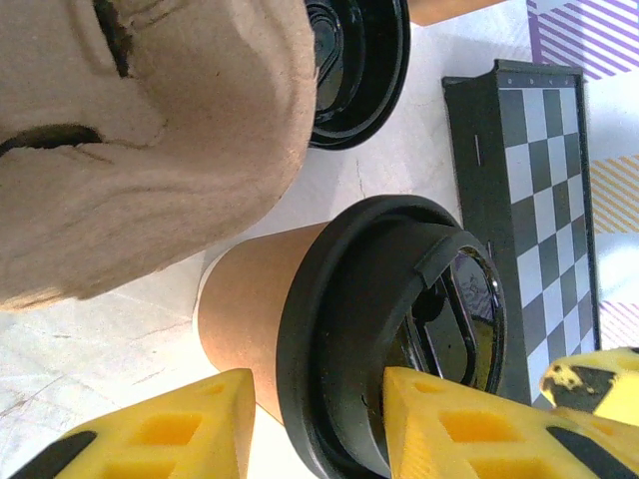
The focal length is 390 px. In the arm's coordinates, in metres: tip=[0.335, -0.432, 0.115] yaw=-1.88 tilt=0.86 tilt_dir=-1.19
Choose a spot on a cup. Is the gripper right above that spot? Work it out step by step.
Cup: at (300, 319)
Where the gripper would land: (317, 389)
Gap right in the image ≈ -0.006 m
Gap up in the image ≈ 0.017 m
Image right, in the arm's axes = (cos(yaw), sin(yaw)) = (cos(-1.88), sin(-1.88)) = (-0.304, -0.953)
Image up, in the arm's axes = (-sin(yaw), cos(yaw)) = (0.953, -0.304)
Move = gap right · image right + gap up · image up = -0.006 · (-0.304, -0.953) + 0.017 · (0.953, -0.304) = (0.018, 0.001) m
New position = tip + move = (0.335, -0.432) + (0.018, 0.001) = (0.353, -0.431) m
Length of the move = √(0.018² + 0.001²) = 0.018 m
Lined up (within 0.02 m)? 0.018 < 0.02, so yes
